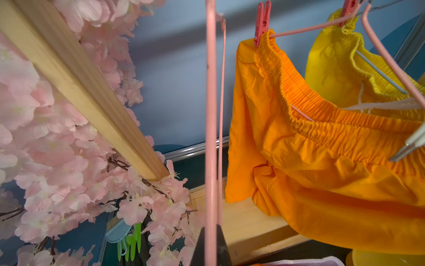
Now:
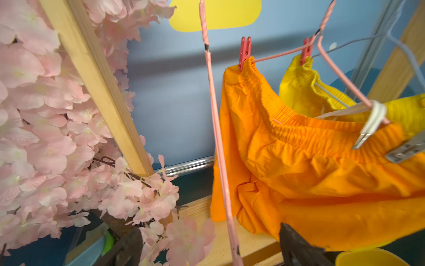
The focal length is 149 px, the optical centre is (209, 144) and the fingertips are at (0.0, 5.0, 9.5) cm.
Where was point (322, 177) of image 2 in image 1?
[346, 181]
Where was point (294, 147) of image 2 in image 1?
[317, 144]
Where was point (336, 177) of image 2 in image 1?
[363, 184]
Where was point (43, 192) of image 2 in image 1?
[71, 200]
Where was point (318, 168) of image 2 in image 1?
[342, 170]
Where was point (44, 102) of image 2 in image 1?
[49, 129]
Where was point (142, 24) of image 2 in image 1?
[131, 22]
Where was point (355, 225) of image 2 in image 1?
[379, 233]
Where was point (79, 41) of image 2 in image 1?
[60, 69]
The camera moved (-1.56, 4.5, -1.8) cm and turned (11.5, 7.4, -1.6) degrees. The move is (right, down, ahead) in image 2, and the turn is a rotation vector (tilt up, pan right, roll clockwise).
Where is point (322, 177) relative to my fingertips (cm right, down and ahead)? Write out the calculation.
Match in image 1: (346, 181)
Lens distortion: small
Corrected for the turn = (346, 181) rotated by (-11.5, -7.4, 1.6) degrees = (321, 213)
Parallax in y = 213 − 177 = 36 px
Pixels from centre = 213 − 144 = 69 px
Depth = (focal length × move down − pixels from centre × move ahead) / parallax = (149 × 4.5 − 69 × (-1.8)) / 36 = (670.5 − (-124.2)) / 36 = 794.7 / 36 = 22.1 cm
Right of the camera ≈ 16.8 cm
Down from the camera ≈ 4.6 cm
Offset = (right, down, depth) − fingertips = (16.8, 4.6, 22.1) − (0.0, 5.0, 9.5) = (16.8, -0.4, 12.6) cm
Between the fingers? no
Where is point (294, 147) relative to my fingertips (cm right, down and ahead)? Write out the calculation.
Match in image 1: (317, 144)
Lens distortion: small
Corrected for the turn = (317, 144) rotated by (-11.5, -7.4, 1.6) degrees = (291, 176)
Parallax in y = 176 − 147 = 29 px
Pixels from centre = 176 − 144 = 32 px
Depth = (focal length × move down − pixels from centre × move ahead) / parallax = (149 × 4.5 − 32 × (-1.8)) / 29 = (670.5 − (-57.6)) / 29 = 728.1 / 29 = 25.1 cm
Right of the camera = (x − centre x) × depth / focal length = (294 − 209) × 25.1 / 149 = 14.3 cm
Down from the camera = (y − centre y) × depth / focal length = (147 − 144) × 25.1 / 149 = 0.5 cm
Offset = (right, down, depth) − fingertips = (14.3, 0.5, 25.1) − (0.0, 5.0, 9.5) = (14.3, -4.5, 15.6) cm
Between the fingers? no
